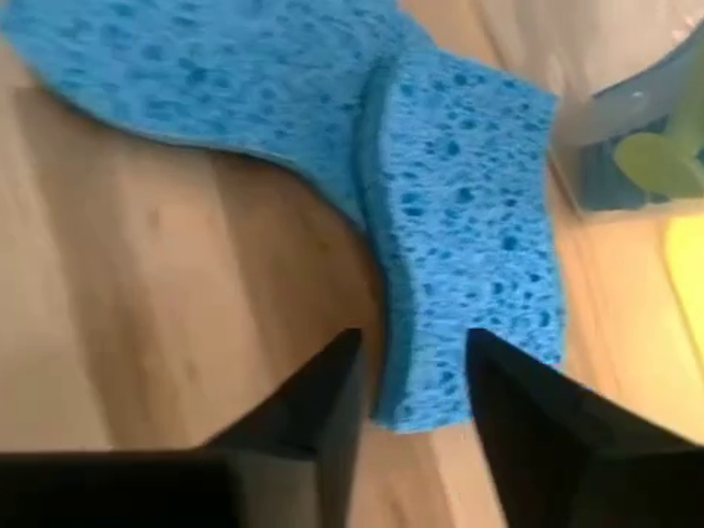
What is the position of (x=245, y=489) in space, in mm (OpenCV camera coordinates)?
(-8, 17, 36)

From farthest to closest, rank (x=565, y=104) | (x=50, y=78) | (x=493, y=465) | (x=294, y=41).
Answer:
(x=565, y=104), (x=294, y=41), (x=50, y=78), (x=493, y=465)

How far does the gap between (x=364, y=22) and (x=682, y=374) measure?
0.185 m

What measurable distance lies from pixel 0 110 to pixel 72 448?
0.282 ft

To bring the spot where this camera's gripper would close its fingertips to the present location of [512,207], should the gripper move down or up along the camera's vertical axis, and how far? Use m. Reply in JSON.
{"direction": "up", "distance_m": 0.035}

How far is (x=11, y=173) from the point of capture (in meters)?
0.122

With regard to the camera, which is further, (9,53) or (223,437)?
(9,53)

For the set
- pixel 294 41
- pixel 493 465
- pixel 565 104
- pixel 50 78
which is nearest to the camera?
pixel 493 465

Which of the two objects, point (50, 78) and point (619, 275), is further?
point (619, 275)

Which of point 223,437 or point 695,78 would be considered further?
point 695,78

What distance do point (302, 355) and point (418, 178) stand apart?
6.1cm

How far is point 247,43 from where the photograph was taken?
0.131 meters

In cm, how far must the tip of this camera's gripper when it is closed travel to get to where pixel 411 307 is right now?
2.2

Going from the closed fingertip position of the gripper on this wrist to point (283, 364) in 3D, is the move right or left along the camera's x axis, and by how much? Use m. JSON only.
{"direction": "left", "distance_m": 0.036}

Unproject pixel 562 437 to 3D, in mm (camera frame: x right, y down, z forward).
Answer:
(28, 23, 61)

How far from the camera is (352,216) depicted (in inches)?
5.51

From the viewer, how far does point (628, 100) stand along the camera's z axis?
159mm

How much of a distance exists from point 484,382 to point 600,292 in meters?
0.115

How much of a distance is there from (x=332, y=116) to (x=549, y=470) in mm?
107

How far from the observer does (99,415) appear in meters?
0.124

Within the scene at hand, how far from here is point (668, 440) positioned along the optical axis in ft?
0.185

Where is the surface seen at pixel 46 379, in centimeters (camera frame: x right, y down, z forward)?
(-7.6, 2.9, 12.1)

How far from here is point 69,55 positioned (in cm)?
11.7

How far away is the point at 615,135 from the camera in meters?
0.156

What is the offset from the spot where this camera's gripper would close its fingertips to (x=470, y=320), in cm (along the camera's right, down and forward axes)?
(1.8, -0.2, 2.6)

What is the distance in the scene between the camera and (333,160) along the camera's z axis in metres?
0.137

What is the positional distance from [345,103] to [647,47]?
0.149m
